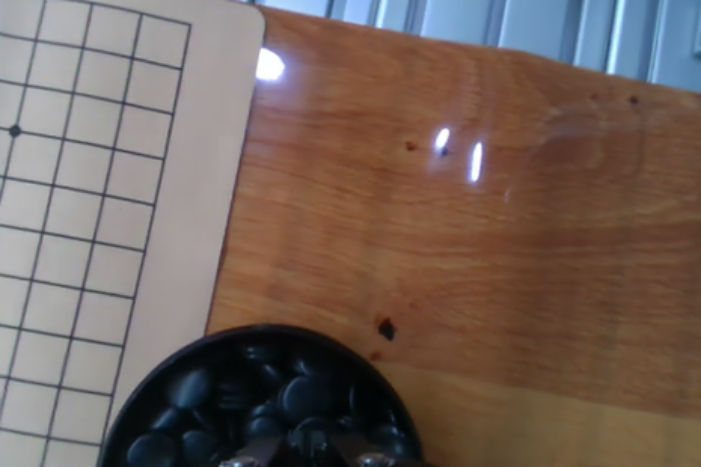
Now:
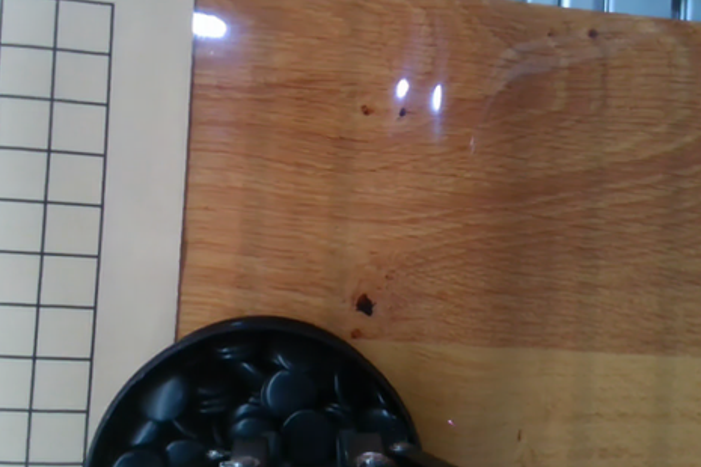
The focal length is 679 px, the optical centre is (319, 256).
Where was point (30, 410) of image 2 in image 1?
[60, 387]
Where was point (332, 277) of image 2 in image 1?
[359, 299]
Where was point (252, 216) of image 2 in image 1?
[291, 231]
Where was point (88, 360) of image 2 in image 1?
[120, 347]
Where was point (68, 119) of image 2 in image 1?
[135, 123]
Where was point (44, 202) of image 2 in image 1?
[102, 195]
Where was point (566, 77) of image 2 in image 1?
[603, 138]
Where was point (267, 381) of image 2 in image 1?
[285, 385]
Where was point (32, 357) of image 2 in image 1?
[69, 337]
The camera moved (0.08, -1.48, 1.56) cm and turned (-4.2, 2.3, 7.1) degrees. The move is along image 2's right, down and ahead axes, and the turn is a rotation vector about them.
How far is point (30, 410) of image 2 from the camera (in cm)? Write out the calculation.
Same point in image 1: (60, 387)
Lens distortion: small
Corrected for the turn = (60, 387) rotated by (4.2, -2.3, -7.1) degrees = (47, 370)
Disparity in y = 370 - 410 = -40 px
Pixels from centre = 370 - 256 = 114 px
Depth = (focal length * move down - pixels from centre * move ahead) / disparity = (679 * (-1.48) - 114 * 1.56) / (-40) = (-1004.92 - 177.84) / (-40) = -1182.76 / (-40) = 29.6 cm
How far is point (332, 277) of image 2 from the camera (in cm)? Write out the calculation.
Same point in image 1: (359, 299)
Lens distortion: small
Corrected for the turn = (359, 299) rotated by (4.2, -2.3, -7.1) degrees = (334, 246)
Disparity in y = 246 - 277 = -31 px
Pixels from centre = 246 - 256 = -10 px
Depth = (focal length * move down - pixels from centre * move ahead) / disparity = (679 * (-1.48) - (-10) * 1.56) / (-31) = (-1004.92 - (-15.6)) / (-31) = -989.32 / (-31) = 31.9 cm
